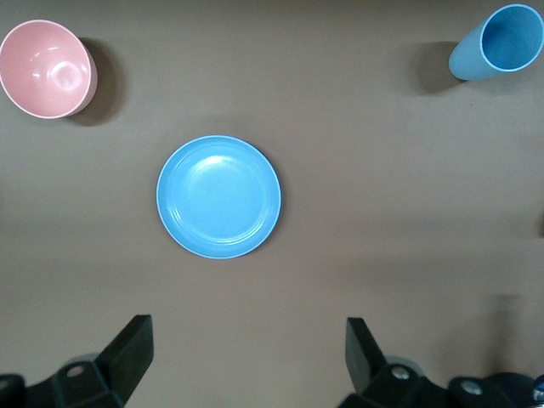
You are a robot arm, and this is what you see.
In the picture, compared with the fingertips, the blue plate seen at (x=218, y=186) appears higher.
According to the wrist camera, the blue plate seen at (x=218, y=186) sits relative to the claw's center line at 0.047 metres up.
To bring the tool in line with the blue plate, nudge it left.
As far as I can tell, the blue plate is 0.535 metres from the camera.
